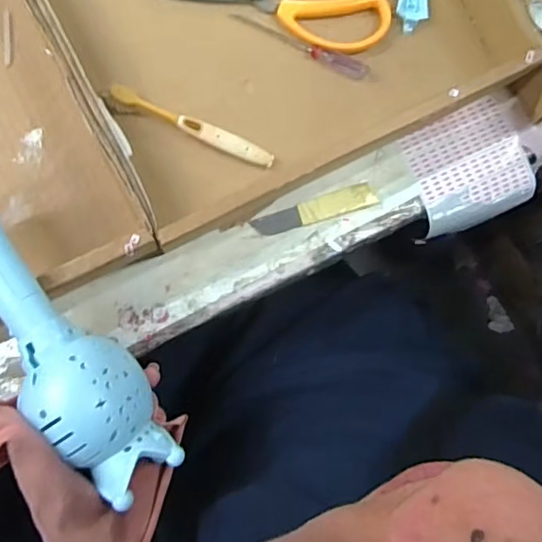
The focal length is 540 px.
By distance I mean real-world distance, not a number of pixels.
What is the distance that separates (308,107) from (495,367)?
937 millimetres

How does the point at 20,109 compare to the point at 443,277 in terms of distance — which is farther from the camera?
the point at 443,277

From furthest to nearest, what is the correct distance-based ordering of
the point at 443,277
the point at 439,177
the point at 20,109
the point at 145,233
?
the point at 443,277
the point at 439,177
the point at 20,109
the point at 145,233

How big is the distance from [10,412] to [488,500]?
29.6cm

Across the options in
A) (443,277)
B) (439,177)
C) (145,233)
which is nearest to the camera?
(145,233)

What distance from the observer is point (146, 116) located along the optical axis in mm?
430

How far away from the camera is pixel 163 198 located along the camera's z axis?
1.390ft

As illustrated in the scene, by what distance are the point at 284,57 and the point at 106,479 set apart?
1.131ft

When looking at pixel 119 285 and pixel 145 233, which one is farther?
pixel 119 285

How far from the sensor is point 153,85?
43.0 centimetres

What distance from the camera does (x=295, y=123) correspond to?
44.4cm

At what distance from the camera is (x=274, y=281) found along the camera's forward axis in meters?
0.443

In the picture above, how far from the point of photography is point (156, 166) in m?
0.426

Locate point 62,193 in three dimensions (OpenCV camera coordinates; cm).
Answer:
(-16.2, -6.0, 41.8)

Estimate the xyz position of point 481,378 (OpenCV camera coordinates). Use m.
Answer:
(0.467, 0.238, 1.199)

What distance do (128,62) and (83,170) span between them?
0.093 metres

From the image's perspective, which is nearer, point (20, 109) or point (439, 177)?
point (20, 109)

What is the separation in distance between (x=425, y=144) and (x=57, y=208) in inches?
12.21

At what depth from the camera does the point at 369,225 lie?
456mm

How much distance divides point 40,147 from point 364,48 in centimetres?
27.5

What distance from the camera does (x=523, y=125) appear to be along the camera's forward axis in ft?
1.583

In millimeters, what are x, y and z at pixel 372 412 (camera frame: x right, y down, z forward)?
(67, 92, 353)

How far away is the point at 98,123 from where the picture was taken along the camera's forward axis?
37.7 cm
